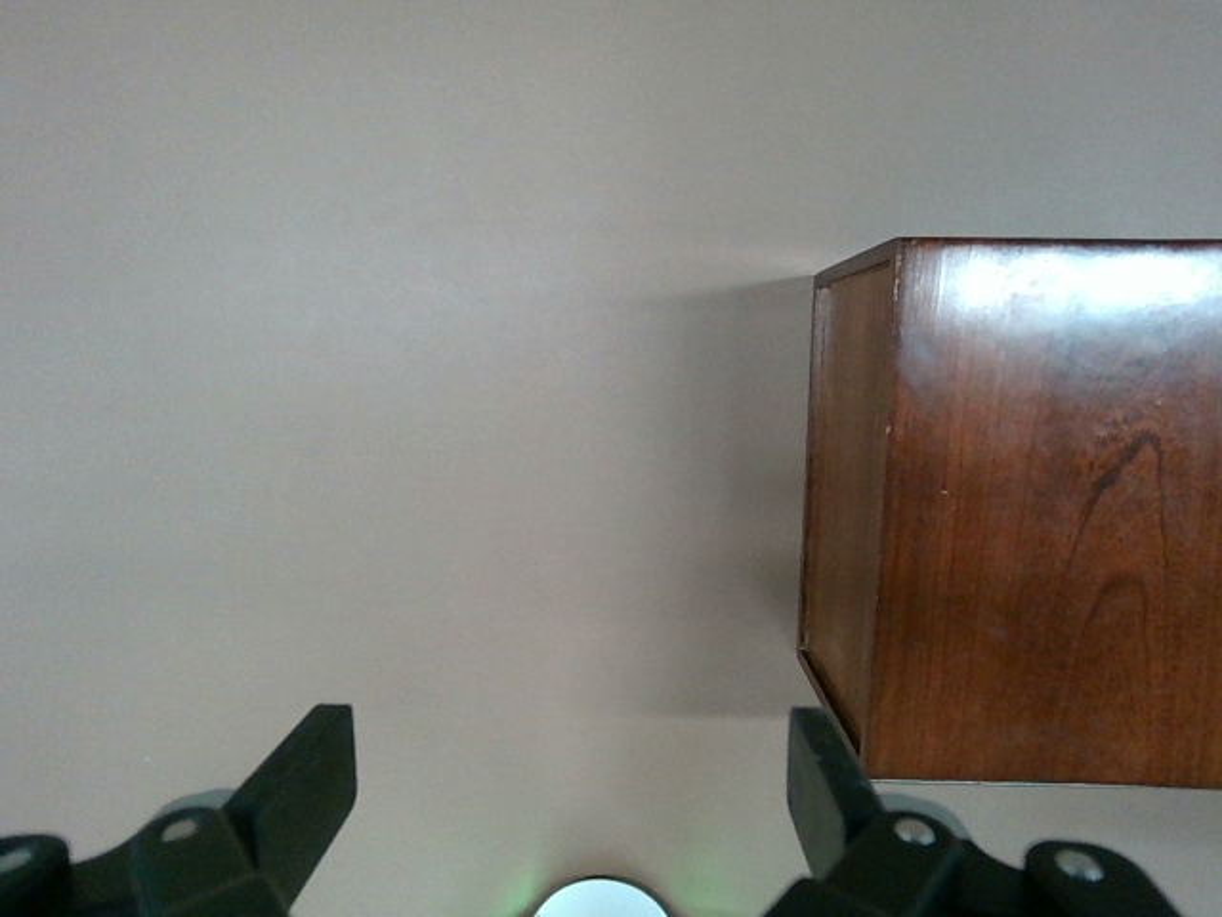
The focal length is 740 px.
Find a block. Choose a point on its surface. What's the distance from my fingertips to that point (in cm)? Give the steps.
Where the fingertips would meet: pixel (570, 746), depth: about 16.4 cm
Block: pixel (1012, 539), depth: about 45.2 cm
Forward = object depth - fingertip depth = 45.2 - 16.4 = 28.8 cm
Right of the fingertips: about 25.4 cm
Down from the fingertips: about -1.7 cm
Total distance = sqrt(forward^2 + right^2 + down^2) = sqrt(28.8^2 + 25.4^2 + (-1.7)^2) = 38.4 cm
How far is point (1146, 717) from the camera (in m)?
0.47
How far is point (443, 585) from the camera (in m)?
0.69
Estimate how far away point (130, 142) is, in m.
0.64
